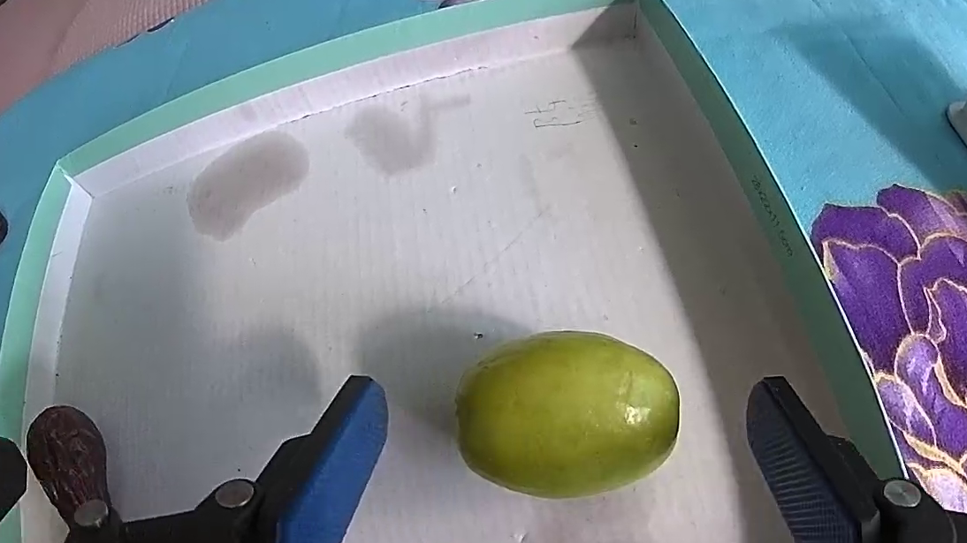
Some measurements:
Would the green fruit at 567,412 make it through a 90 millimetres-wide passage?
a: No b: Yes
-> b
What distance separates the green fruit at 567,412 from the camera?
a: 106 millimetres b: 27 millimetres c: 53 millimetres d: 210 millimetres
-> a
